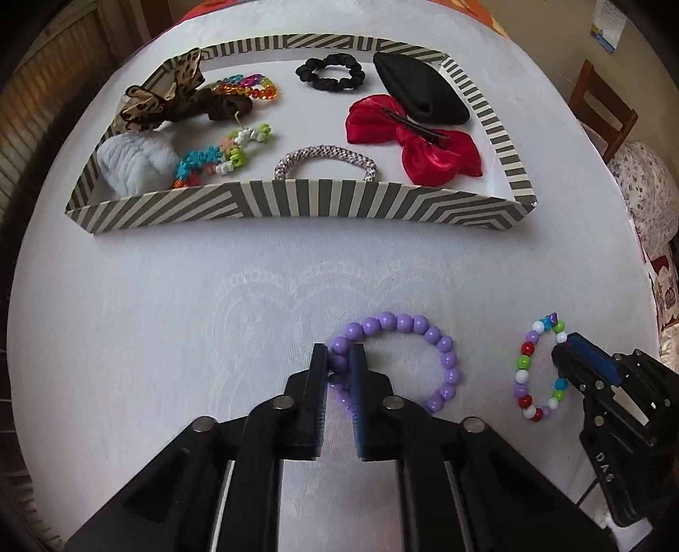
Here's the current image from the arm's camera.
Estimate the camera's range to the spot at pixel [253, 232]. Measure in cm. 14.3 centimeters
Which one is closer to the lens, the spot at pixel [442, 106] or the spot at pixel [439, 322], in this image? the spot at pixel [439, 322]
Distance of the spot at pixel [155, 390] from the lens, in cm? 11.2 centimeters
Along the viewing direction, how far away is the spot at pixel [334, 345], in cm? 12.5 centimeters
